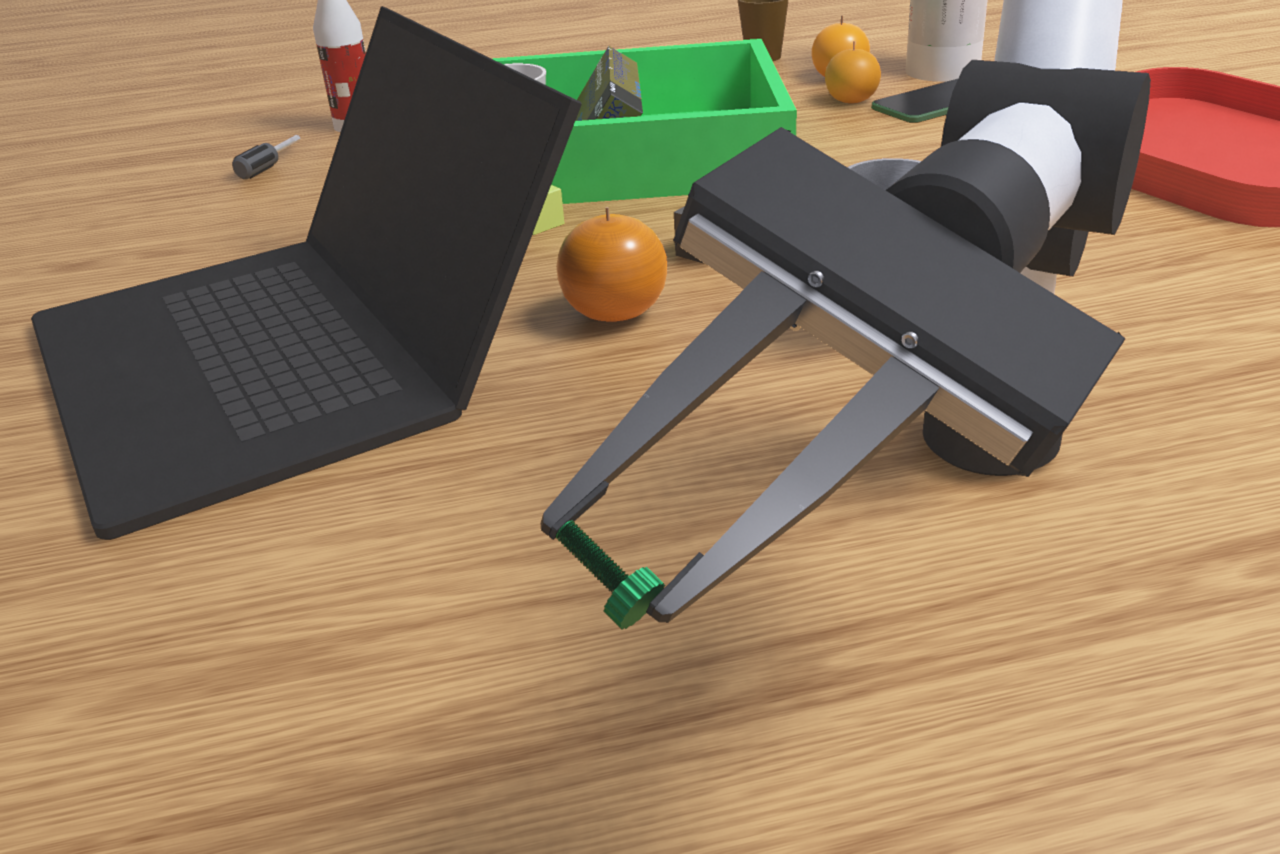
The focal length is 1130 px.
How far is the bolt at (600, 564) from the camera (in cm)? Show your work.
Real size ≈ 2.8 cm
Edge pixels: (562, 526), (646, 610)
Size in the image = √((646 - 562)² + (610 - 526)²) = 119 px
Distance = focal length · real size / size in the image = 1130 · 2.8 / 119 = 26.6 cm
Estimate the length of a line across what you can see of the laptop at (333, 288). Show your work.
Real size ≈ 38.9 cm
Edge pixels: (86, 507), (557, 91)
Size in the image = √((557 - 86)² + (507 - 91)²) = 628 px
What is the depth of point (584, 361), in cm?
81.9
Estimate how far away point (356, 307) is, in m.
0.89
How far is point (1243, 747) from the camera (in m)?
0.49
